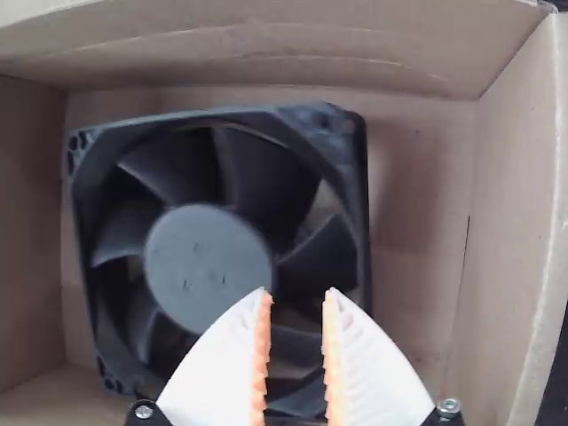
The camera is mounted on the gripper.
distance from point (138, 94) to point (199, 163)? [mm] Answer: approx. 60mm
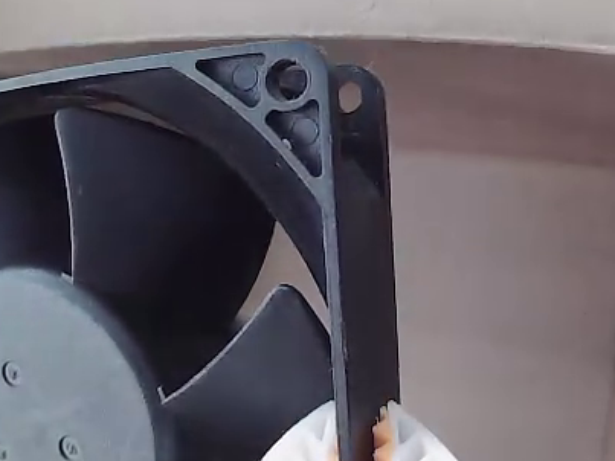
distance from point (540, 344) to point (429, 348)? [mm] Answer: approx. 30mm
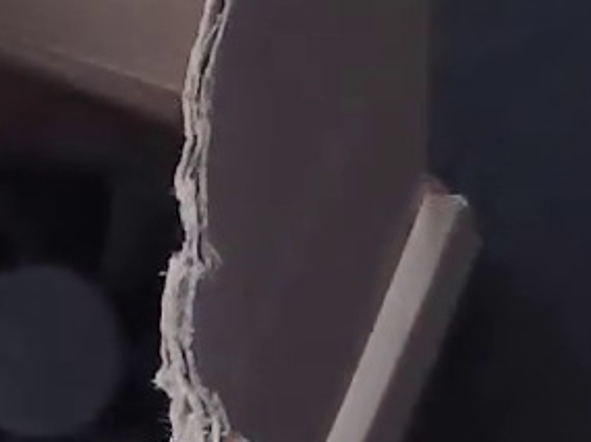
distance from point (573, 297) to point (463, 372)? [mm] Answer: approx. 32mm
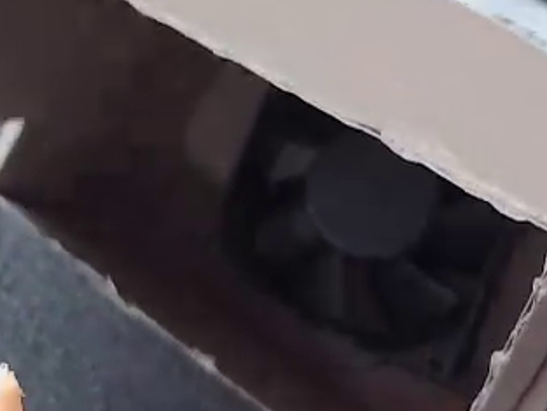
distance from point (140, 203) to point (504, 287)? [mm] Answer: approx. 133mm
